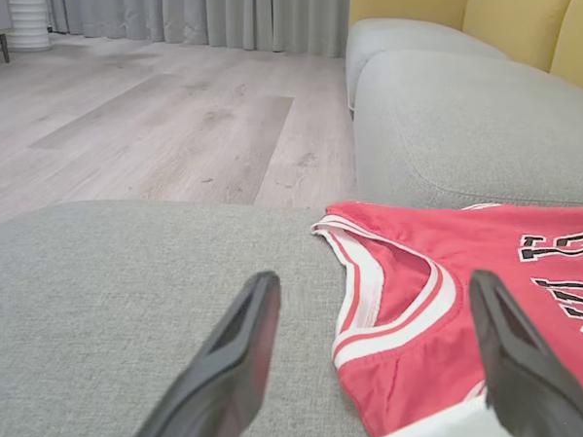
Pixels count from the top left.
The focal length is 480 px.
The spot at (533, 74) is at a depth of 115.7 cm.
The distance separating the spot at (383, 208) and the spot at (409, 140) is roughly 35.3 cm.
The image puts the spot at (180, 90) at a depth of 232.1 cm.
The range offset of the spot at (469, 8) beyond the spot at (409, 140) is 168.2 cm.
The image puts the spot at (383, 208) at a depth of 36.3 cm.
